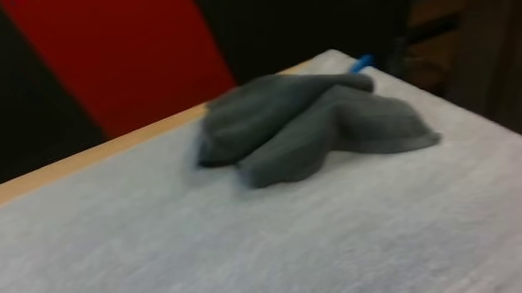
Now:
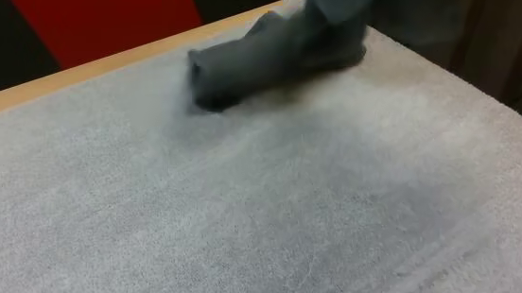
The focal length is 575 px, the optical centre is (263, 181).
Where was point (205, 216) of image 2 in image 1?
[238, 266]
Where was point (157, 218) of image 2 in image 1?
[193, 271]
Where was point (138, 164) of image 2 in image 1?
[175, 222]
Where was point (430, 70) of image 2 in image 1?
[452, 114]
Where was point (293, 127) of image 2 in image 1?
[320, 177]
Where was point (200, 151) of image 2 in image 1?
[232, 206]
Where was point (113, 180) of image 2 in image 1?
[152, 239]
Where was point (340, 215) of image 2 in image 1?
[369, 257]
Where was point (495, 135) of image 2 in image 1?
[521, 170]
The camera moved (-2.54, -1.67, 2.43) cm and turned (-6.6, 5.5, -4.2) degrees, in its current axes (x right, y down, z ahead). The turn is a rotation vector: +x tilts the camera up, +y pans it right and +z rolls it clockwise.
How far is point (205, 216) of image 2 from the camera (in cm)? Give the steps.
Same point in image 1: (238, 266)
Lens distortion: small
Without the rotation = (238, 266) rotated by (6.6, -5.5, 4.2) degrees = (179, 196)
Shift in x = 179 - 205 = -26 px
Pixels from centre = 179 - 263 = -84 px
Depth = (focal length · move right - pixels from centre · move ahead) / shift = (575 · (-2.54) - (-84) · 2.43) / (-26) = (-1460.5 - (-204.12)) / (-26) = -1256.38 / (-26) = 48.3 cm
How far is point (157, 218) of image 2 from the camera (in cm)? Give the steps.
Same point in image 1: (193, 271)
Lens distortion: small
Without the rotation = (193, 271) rotated by (6.6, -5.5, 4.2) degrees = (133, 198)
Shift in x = 133 - 157 = -24 px
Pixels from centre = 133 - 263 = -130 px
Depth = (focal length · move right - pixels from centre · move ahead) / shift = (575 · (-2.54) - (-130) · 2.43) / (-24) = (-1460.5 - (-315.9)) / (-24) = -1144.6 / (-24) = 47.7 cm
